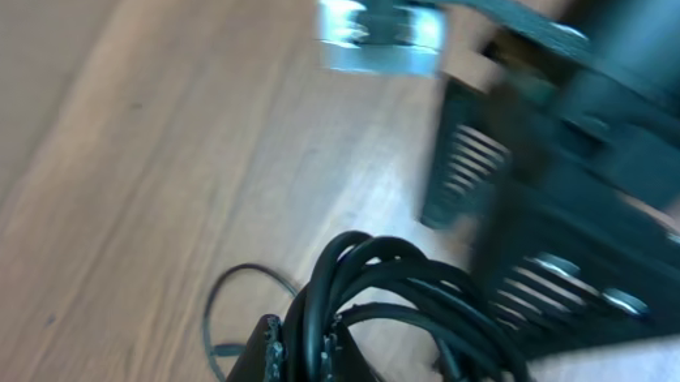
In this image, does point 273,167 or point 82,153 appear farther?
point 82,153

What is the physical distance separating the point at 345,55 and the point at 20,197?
526mm

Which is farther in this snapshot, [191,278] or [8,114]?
[8,114]

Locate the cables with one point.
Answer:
[394, 286]

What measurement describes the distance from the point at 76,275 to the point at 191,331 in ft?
0.516

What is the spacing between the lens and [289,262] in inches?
15.63

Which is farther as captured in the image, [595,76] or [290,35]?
[290,35]

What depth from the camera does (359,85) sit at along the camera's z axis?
1.368 feet

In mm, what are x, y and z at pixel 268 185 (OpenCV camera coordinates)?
(-72, -5, 417)

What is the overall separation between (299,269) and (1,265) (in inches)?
14.63

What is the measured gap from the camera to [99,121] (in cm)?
48.2

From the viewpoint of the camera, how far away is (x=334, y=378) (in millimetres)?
68

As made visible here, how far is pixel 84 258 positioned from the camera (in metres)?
0.448

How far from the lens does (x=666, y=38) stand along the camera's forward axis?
0.120 meters

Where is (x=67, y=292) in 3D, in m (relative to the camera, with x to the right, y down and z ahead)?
(-0.300, 0.112, 0.445)

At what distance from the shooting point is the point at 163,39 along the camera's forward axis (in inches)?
19.11

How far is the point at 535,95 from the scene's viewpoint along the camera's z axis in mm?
118

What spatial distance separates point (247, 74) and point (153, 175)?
150mm
